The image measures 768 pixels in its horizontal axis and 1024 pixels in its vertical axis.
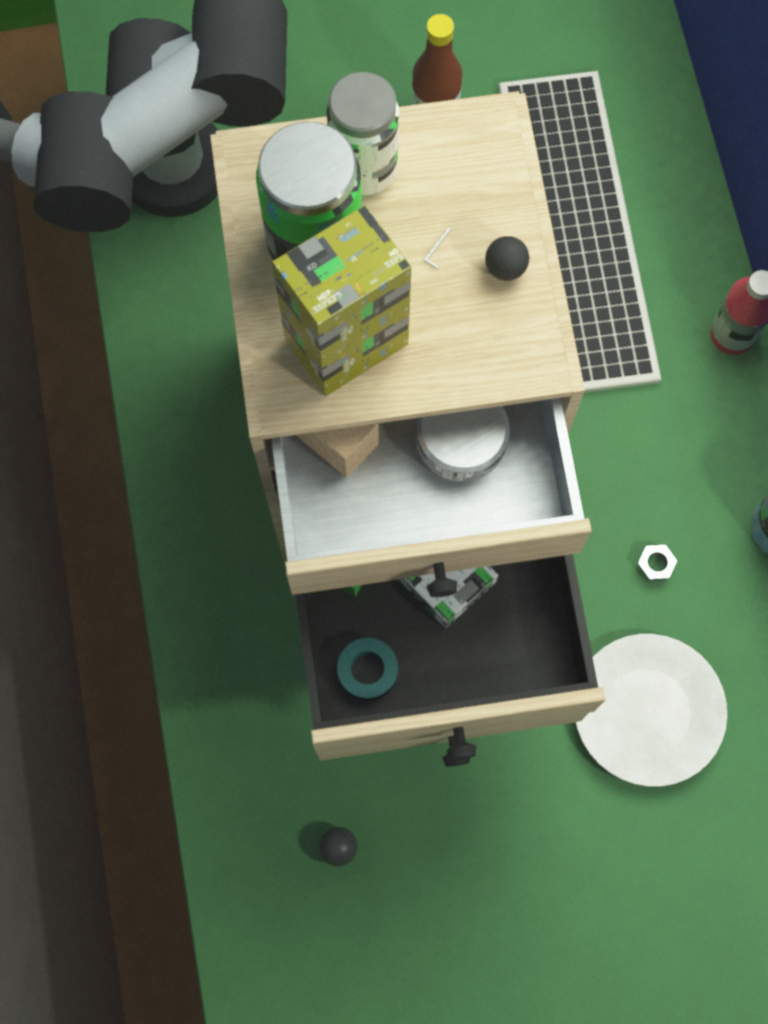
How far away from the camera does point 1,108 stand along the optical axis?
1646 mm

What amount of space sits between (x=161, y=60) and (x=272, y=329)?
0.492m

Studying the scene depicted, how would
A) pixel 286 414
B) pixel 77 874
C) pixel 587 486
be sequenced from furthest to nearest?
pixel 77 874
pixel 587 486
pixel 286 414

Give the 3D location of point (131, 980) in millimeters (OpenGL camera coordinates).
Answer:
(-397, -736, -2241)

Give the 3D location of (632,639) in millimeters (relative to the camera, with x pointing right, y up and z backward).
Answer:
(284, -146, -1631)

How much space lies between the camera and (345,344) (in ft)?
3.856

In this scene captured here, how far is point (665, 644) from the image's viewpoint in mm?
1632

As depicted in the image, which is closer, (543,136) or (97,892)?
(543,136)

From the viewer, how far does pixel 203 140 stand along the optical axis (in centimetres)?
179.8

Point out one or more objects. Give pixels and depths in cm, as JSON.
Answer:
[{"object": "keyboard", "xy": [590, 230], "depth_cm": 178.3}, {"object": "box", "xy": [344, 299], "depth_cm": 111.0}]

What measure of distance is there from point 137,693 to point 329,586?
1.166 metres

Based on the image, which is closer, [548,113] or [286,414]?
[286,414]

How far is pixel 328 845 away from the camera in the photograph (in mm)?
1549

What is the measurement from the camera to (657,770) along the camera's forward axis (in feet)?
5.243

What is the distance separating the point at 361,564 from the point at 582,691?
0.237 metres

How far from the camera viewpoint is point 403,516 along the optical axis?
1313 millimetres

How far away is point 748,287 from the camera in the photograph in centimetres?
162.9

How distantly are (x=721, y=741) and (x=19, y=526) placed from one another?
1.079 metres
